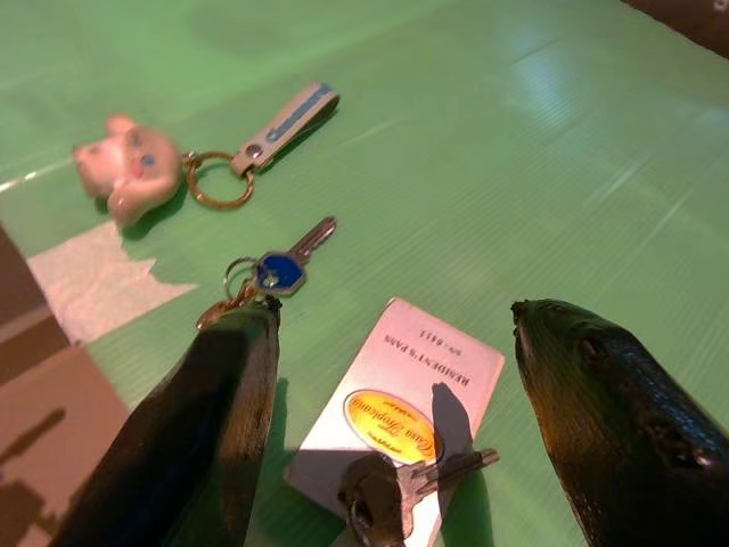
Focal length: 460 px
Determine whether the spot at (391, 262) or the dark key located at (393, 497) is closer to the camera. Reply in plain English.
The dark key located at (393, 497) is in front.
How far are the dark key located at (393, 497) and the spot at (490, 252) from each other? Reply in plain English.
They're about 11.9 cm apart.
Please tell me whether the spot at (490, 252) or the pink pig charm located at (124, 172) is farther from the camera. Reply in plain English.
I think the spot at (490, 252).
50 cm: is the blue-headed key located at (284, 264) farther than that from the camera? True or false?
False.
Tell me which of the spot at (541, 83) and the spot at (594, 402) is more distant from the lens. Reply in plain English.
The spot at (541, 83), it's more distant.
